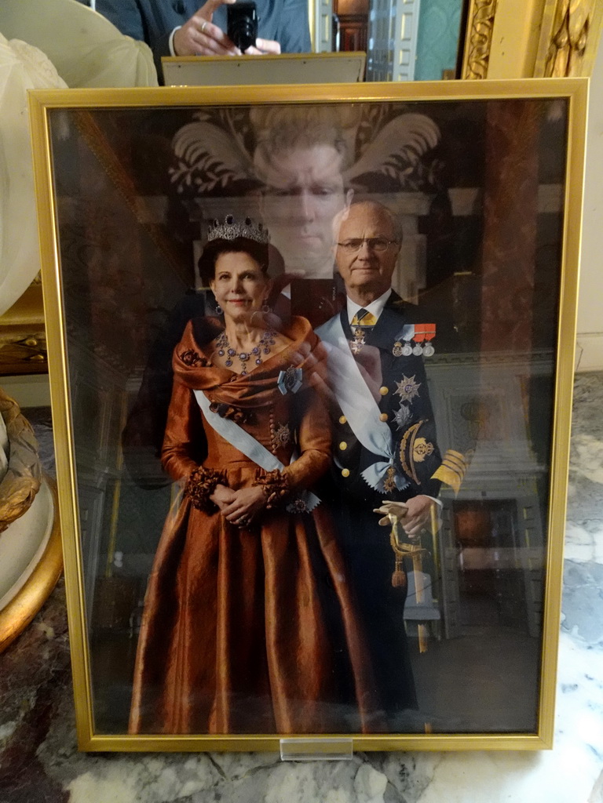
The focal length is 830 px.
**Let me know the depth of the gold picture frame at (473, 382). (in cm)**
About 52.6 cm from the camera.

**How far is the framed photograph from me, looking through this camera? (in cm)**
It's about 52.6 cm away.

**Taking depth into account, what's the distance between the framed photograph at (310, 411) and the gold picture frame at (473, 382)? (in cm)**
roughly 10.5 cm

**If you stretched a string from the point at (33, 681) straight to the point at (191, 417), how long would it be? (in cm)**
Best guess: 23.6 cm.

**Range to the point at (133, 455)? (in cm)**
I'd say 53.9 cm.

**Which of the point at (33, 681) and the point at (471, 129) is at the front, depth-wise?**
The nearer one is the point at (471, 129).

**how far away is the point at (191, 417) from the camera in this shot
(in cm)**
Roughly 53.2 cm.

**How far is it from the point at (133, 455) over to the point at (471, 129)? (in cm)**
Around 29.2 cm.

